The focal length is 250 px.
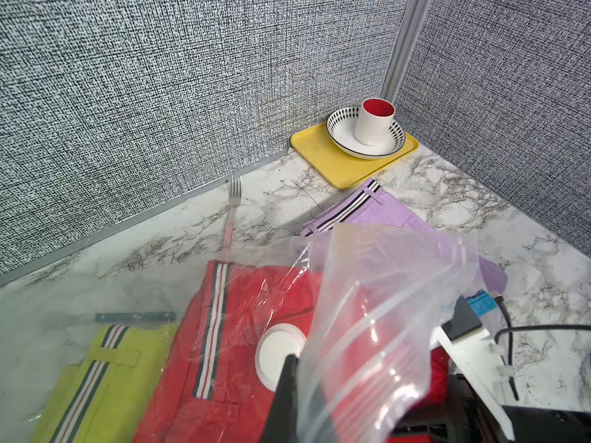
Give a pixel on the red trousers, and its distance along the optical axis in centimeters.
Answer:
(239, 326), 26.2 centimeters

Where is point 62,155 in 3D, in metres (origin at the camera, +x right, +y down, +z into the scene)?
(-0.361, -0.095, 0.380)

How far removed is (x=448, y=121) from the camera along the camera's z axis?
2.235 ft

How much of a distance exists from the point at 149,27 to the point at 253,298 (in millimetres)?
390

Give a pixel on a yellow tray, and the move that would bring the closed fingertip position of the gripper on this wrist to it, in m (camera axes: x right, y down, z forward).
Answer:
[319,153], offset (0.060, -0.209, 0.522)

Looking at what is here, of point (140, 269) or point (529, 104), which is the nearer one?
point (140, 269)

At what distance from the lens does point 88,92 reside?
1.170ft

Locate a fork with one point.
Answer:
(233, 203)

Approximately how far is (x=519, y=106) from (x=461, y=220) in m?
0.274

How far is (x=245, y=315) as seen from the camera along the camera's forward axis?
10.60 inches

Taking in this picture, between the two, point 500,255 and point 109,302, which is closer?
point 109,302

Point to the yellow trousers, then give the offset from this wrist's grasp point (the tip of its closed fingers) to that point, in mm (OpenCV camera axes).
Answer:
[103,376], offset (-194, 95, 151)

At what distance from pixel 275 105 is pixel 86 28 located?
0.335 meters

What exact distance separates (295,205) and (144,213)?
0.993 feet

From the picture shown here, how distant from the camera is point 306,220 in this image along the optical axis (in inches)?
19.88

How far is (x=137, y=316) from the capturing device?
36.9 centimetres

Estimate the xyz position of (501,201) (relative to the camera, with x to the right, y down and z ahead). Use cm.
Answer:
(48.0, -4.4, 58.0)

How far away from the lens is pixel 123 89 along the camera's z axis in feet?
1.249

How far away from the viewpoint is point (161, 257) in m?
0.430

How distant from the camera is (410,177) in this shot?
60.4 centimetres
